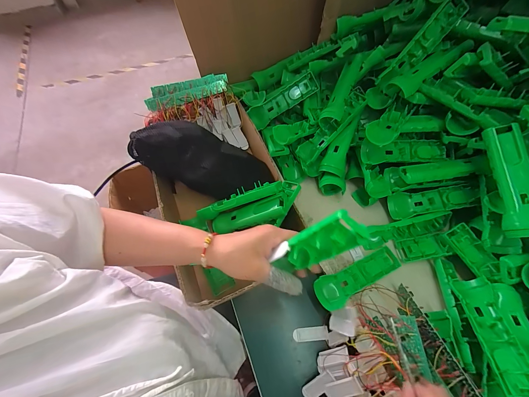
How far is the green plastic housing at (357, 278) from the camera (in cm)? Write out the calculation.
Endpoints: (317, 299), (397, 259)
Actual size ≈ 15.2 cm
Size in the image = √((397 − 317)² + (299 − 259)²) = 89 px
Focal length ≈ 240 px
Depth = focal length × actual size ÷ size in the image = 240 × 15.2 ÷ 89 = 41.0 cm
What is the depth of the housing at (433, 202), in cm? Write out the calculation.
Endpoints: (388, 207), (479, 191)
Actual size ≈ 16.9 cm
Size in the image = √((479 − 388)² + (207 − 191)²) = 92 px
Depth = focal length × actual size ÷ size in the image = 240 × 16.9 ÷ 92 = 44.1 cm
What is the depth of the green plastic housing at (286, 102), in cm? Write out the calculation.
Endpoints: (252, 122), (315, 77)
Actual size ≈ 17.4 cm
Size in the image = √((315 − 252)² + (122 − 77)²) = 77 px
Depth = focal length × actual size ÷ size in the image = 240 × 17.4 ÷ 77 = 54.2 cm
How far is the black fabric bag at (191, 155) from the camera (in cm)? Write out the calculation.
Endpoints: (142, 128), (272, 182)
Actual size ≈ 28.7 cm
Size in the image = √((272 − 142)² + (182 − 128)²) = 141 px
Depth = focal length × actual size ÷ size in the image = 240 × 28.7 ÷ 141 = 48.9 cm
